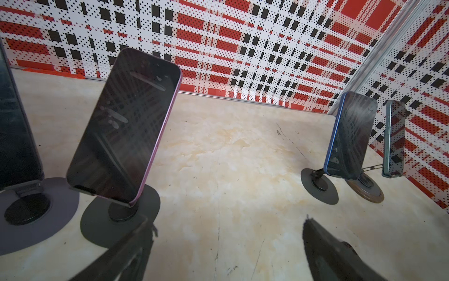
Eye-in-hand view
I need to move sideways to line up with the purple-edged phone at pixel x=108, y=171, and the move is 0.117 m left.
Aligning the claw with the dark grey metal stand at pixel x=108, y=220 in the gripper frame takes 0.146 m left and 0.084 m down.
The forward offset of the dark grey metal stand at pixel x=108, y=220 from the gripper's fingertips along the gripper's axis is 0.072 m.
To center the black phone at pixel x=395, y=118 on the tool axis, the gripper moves 0.356 m right and 0.025 m down.
